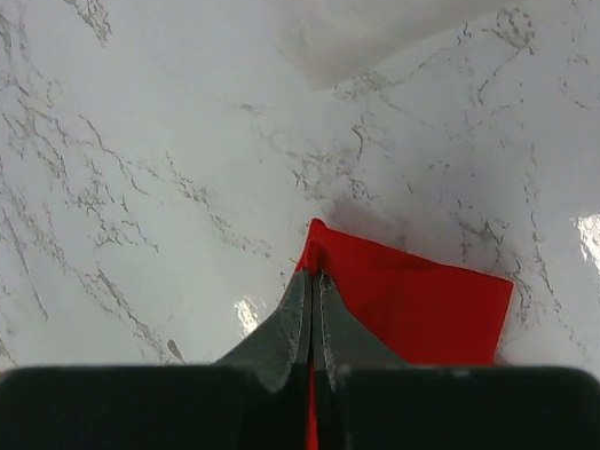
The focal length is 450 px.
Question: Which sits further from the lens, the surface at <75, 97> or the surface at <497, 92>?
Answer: The surface at <75, 97>.

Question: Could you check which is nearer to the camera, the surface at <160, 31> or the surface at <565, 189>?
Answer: The surface at <565, 189>.

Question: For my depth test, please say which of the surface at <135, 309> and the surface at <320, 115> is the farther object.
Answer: The surface at <135, 309>.

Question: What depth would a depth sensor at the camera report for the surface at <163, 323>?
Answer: 0.273 m.

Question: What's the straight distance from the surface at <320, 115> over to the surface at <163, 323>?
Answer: 0.158 m.

